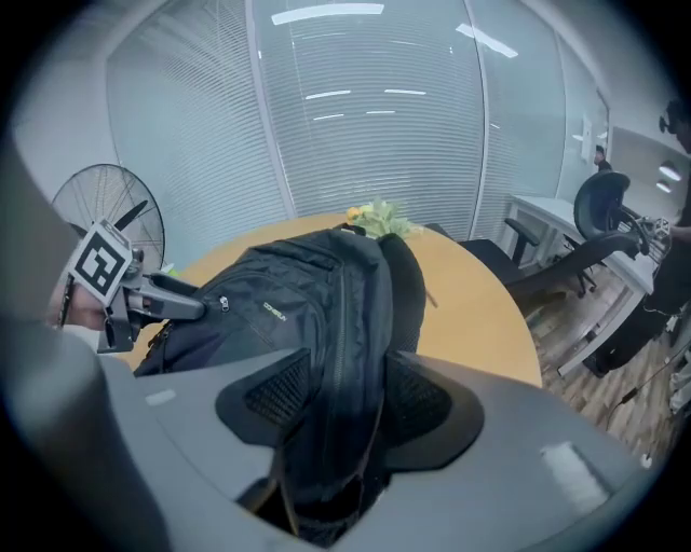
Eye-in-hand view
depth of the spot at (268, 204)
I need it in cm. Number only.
73.3
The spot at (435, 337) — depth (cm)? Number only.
20.0
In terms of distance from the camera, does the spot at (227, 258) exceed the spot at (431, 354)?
yes
